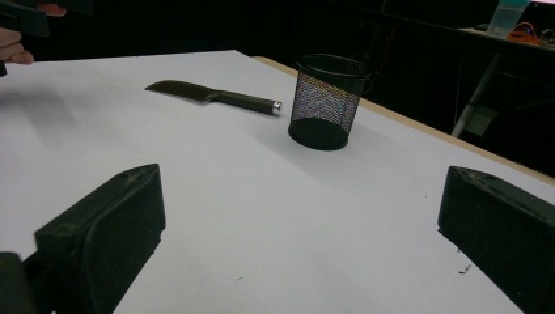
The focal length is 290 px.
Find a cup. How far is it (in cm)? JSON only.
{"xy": [331, 75], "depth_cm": 31.2}
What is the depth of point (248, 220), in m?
0.24
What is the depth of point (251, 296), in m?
0.19
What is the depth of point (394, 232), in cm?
25.5
